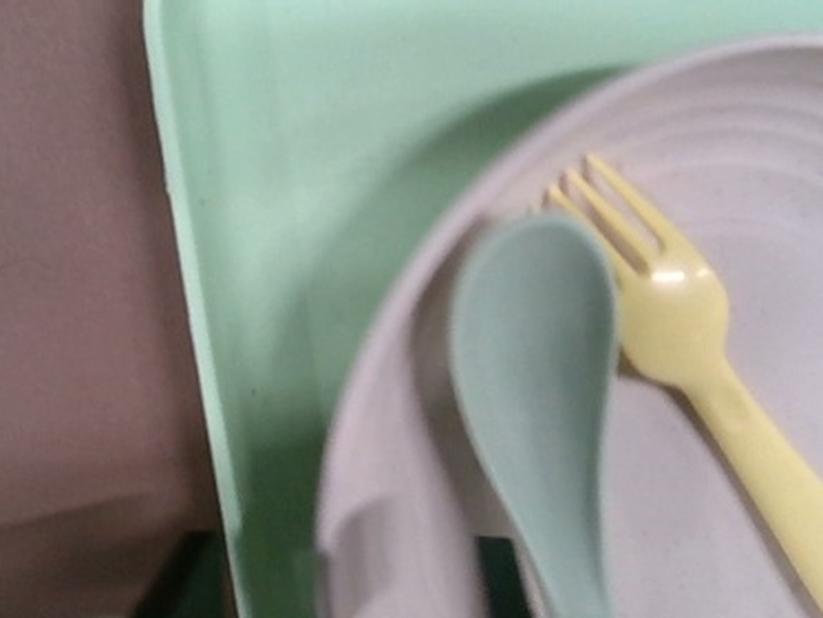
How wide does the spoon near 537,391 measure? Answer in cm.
2.6 centimetres
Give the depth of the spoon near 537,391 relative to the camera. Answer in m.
0.159 metres
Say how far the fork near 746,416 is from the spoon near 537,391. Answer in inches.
2.6 inches
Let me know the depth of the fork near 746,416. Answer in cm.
19.5 centimetres
